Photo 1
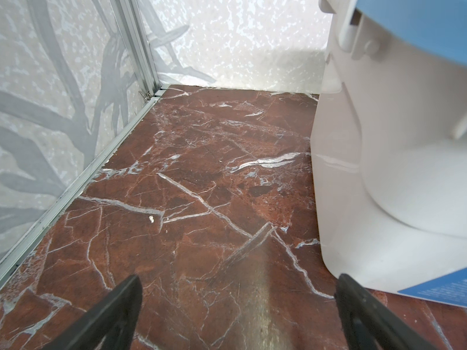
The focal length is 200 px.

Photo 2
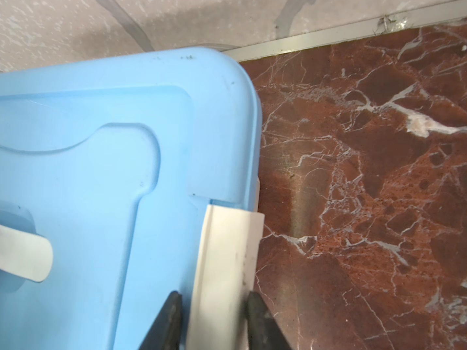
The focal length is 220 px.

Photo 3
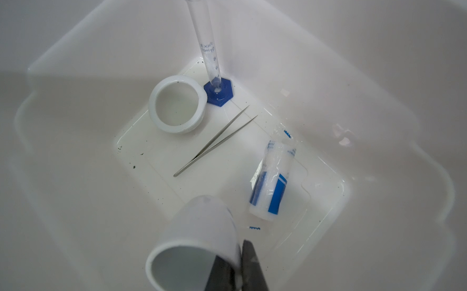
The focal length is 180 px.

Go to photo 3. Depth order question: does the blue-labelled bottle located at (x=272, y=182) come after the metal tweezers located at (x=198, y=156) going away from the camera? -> No.
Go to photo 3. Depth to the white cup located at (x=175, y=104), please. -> 228 millimetres.
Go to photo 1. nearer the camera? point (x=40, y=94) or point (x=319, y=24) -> Point (x=40, y=94).
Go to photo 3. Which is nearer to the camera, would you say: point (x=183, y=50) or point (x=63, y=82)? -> Point (x=63, y=82).
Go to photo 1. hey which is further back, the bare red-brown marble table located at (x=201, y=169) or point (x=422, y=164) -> The bare red-brown marble table located at (x=201, y=169).
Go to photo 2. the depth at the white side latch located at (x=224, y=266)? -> 88 millimetres.
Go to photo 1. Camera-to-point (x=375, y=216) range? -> 93 millimetres.
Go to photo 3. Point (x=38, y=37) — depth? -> 137 millimetres.
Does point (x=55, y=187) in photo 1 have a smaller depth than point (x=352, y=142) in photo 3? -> No.
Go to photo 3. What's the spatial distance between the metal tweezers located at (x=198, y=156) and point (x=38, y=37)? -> 169 millimetres.
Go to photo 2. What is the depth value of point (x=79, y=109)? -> 133 millimetres.
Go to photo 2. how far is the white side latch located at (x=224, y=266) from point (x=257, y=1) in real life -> 295 millimetres.
